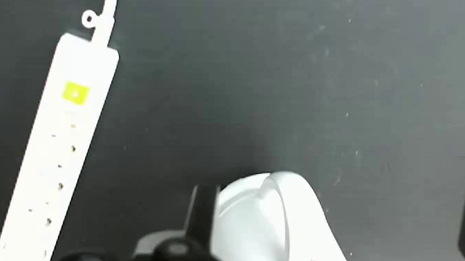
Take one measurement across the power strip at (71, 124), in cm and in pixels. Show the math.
Real size ≈ 5.3 cm
Opposite edges: (36, 113), (94, 131)
Size in the image = √((94 - 36)² + (131 - 113)²) = 61 px
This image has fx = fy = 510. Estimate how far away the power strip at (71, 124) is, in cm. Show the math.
Distance from the camera = focal length · real size / size in the image = 510 · 5.3 / 61 = 44.3 cm
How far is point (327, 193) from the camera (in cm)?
57.6
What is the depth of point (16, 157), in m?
0.486
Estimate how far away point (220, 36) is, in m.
0.475
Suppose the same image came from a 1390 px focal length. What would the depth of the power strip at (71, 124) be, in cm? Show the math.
Distance from the camera = focal length · real size / size in the image = 1390 · 5.3 / 61 = 120.8 cm
